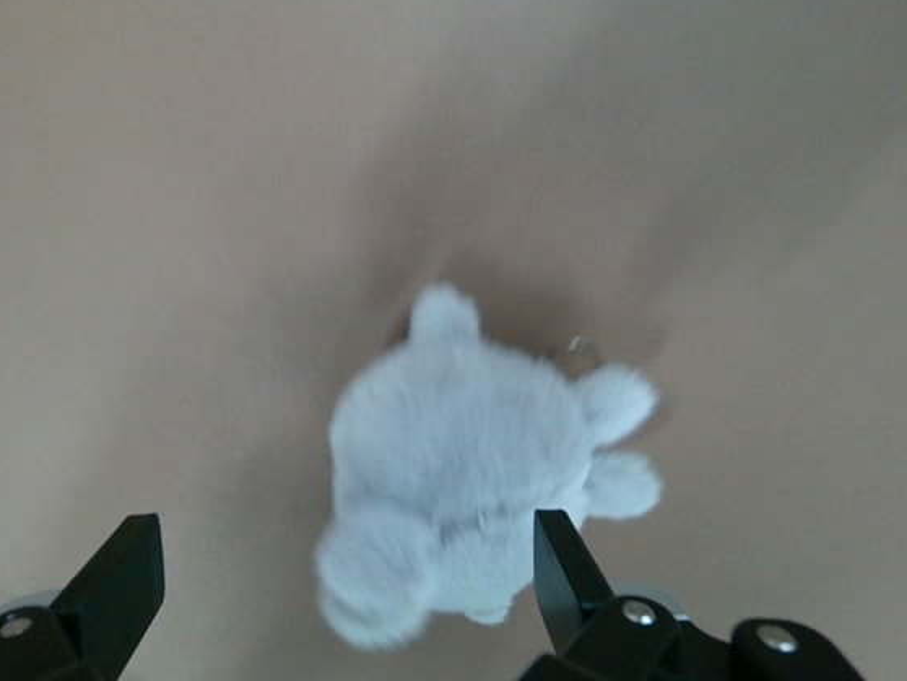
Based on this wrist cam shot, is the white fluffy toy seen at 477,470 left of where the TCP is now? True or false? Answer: False.
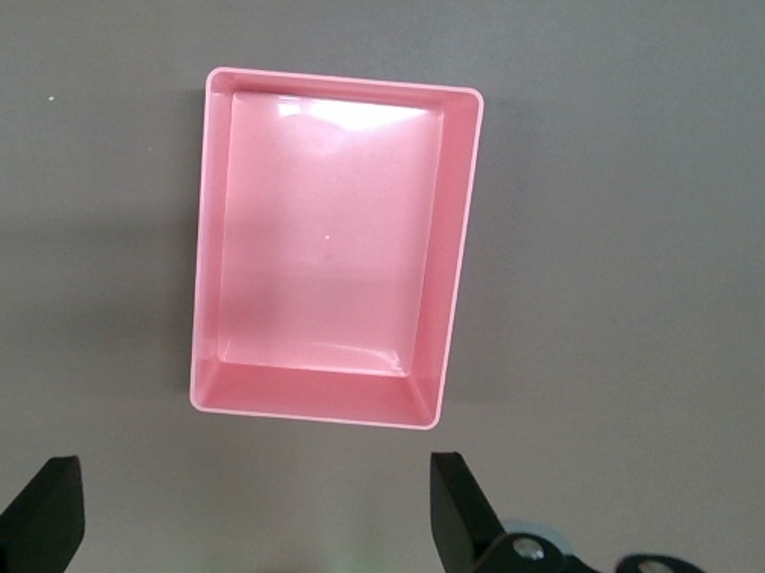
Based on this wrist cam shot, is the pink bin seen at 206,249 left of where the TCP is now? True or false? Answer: True.
